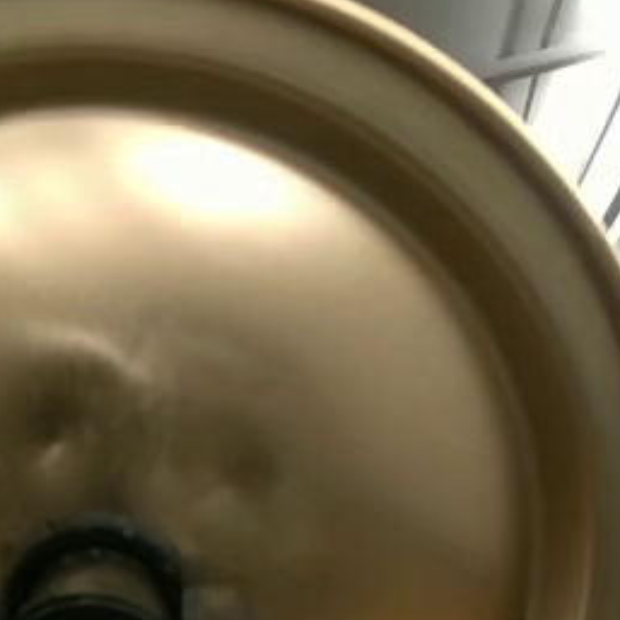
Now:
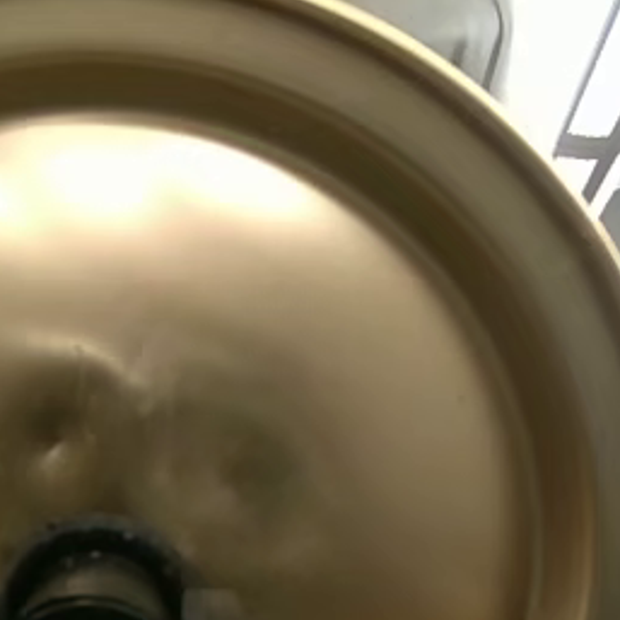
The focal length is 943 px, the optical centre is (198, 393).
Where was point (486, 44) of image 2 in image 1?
out of view
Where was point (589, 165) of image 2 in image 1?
out of view
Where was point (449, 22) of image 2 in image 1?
out of view
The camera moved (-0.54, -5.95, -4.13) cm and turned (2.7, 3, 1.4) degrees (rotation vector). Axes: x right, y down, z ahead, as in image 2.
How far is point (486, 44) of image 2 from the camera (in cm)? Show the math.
In image 1: out of view, so can't triangulate
Depth ≈ 223.7 cm
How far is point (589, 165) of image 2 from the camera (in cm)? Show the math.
In image 1: out of view, so can't triangulate
Depth ≈ 251.6 cm
